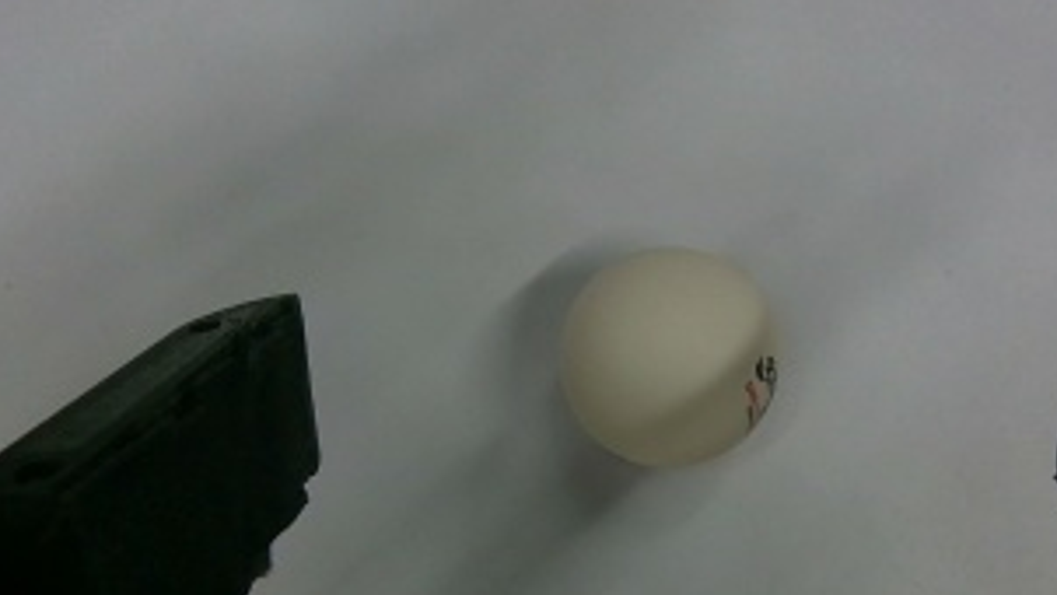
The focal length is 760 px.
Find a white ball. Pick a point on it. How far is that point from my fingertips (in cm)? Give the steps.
Where the fingertips would meet: at (681, 348), depth ≈ 11.4 cm
White ball: at (670, 327), depth ≈ 12.3 cm
Ahead = object depth - fingertip depth = 12.3 - 11.4 = 0.9 cm
Right of the fingertips ≈ -0.1 cm
Down from the fingertips ≈ -0.3 cm
Straight-line distance = sqrt(ahead^2 + right^2 + down^2) = sqrt(0.9^2 + (-0.1)^2 + (-0.3)^2) = 1.0 cm
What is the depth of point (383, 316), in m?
0.158
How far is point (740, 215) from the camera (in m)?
0.165
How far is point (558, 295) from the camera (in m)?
0.160
